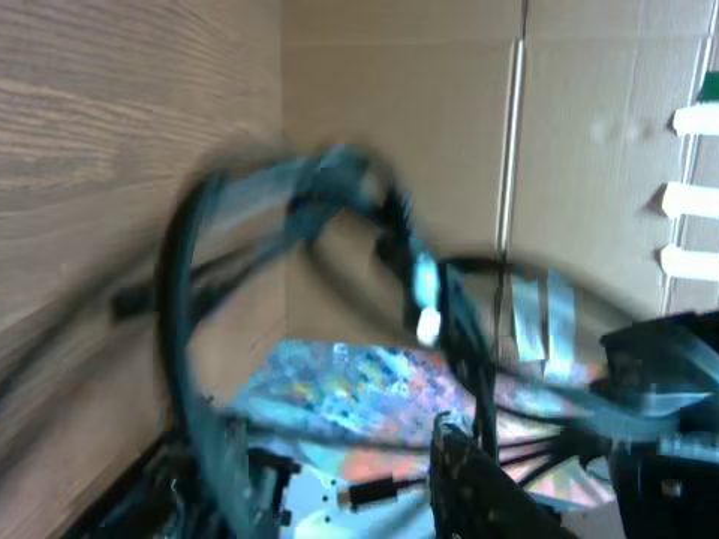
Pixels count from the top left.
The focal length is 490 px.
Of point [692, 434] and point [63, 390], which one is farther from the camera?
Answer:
point [63, 390]
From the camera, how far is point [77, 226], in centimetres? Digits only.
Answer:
41.0
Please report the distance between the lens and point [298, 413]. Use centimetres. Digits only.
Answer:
113.6
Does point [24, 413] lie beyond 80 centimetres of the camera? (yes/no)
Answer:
No.
